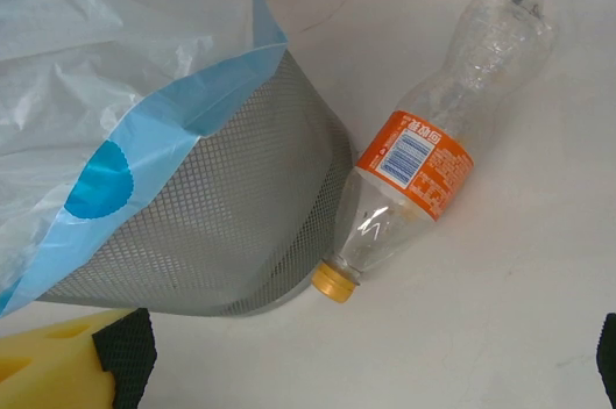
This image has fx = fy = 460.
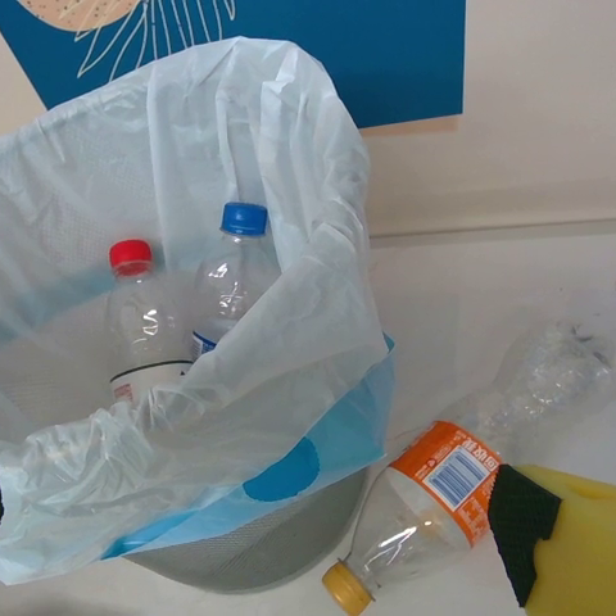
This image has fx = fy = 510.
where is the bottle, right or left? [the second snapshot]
left
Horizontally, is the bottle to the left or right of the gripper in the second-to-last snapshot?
right
